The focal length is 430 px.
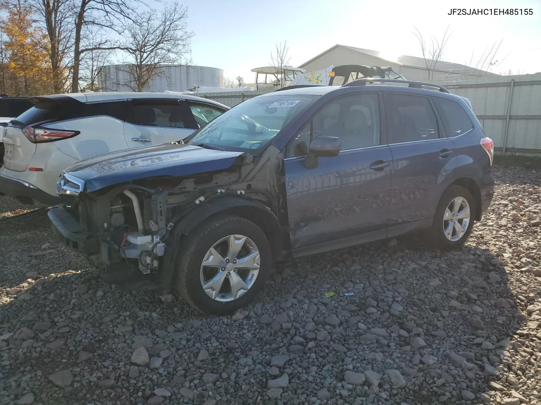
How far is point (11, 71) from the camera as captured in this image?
19.9 m

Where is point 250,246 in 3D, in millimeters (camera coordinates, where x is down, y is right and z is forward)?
(359, -165, 3504)

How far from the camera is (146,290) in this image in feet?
13.0

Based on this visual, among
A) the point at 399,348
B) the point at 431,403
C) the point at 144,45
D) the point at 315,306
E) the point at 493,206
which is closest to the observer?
the point at 431,403

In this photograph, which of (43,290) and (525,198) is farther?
(525,198)

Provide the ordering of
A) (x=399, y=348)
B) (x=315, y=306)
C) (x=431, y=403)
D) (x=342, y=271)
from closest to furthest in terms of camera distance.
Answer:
(x=431, y=403), (x=399, y=348), (x=315, y=306), (x=342, y=271)

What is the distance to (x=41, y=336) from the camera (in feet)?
10.5

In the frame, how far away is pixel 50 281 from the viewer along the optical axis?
4044 millimetres

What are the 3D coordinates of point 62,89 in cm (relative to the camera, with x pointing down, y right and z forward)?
(-537, -986, 2046)

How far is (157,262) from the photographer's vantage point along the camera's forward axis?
320 cm

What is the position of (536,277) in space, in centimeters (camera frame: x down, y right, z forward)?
(75, 267, 434)

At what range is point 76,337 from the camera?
3.19 meters

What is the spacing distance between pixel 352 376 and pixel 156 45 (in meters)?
24.6

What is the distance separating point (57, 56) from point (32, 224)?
1688 cm

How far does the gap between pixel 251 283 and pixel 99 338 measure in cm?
121

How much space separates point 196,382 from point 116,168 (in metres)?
1.61

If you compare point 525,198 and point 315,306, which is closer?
point 315,306

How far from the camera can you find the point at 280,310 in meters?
3.62

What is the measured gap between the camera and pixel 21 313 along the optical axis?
354cm

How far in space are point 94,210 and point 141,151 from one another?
2.91 feet

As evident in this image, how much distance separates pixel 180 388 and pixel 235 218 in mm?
1284

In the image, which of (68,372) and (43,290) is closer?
(68,372)

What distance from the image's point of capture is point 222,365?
2889 mm
